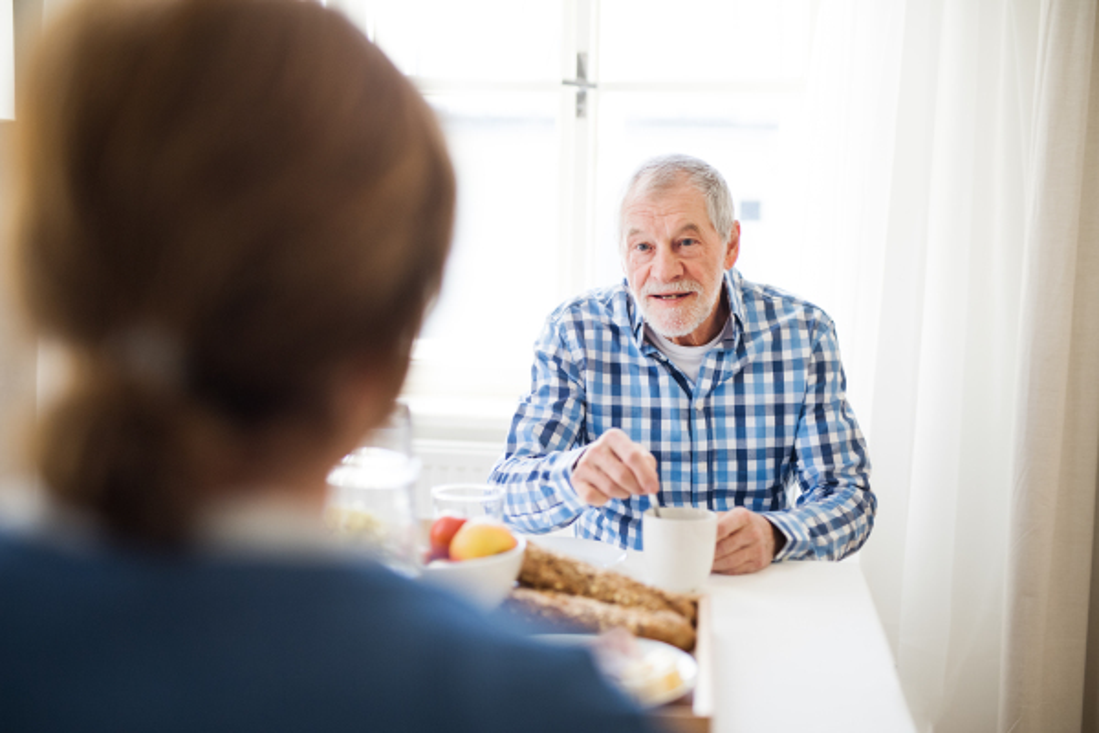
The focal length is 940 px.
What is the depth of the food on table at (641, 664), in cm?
82.7
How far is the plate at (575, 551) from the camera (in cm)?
136.4
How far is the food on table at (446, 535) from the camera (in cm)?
103.1
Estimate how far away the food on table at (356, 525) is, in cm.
77.5
